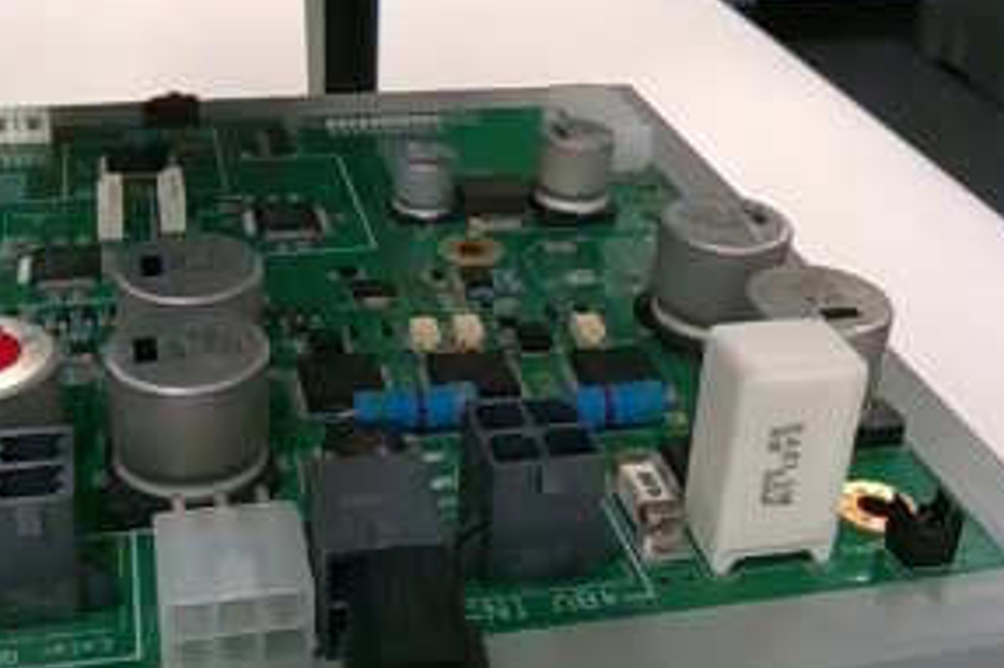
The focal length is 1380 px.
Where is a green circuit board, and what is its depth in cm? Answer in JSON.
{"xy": [362, 278], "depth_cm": 20.3}
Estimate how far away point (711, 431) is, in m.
0.142
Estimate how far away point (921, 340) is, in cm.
48.3
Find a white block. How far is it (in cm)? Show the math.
Position in the image: (778, 424)
Edge pixels: (761, 552), (792, 324)
Size in pixels = sqrt((792 - 761)^2 + (552 - 324)^2) = 230 px
Physical size: about 2.4 cm
Distance = focal length * physical size / size in pixels = 1380 * 2.4 / 230 = 14.4 cm
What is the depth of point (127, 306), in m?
0.166
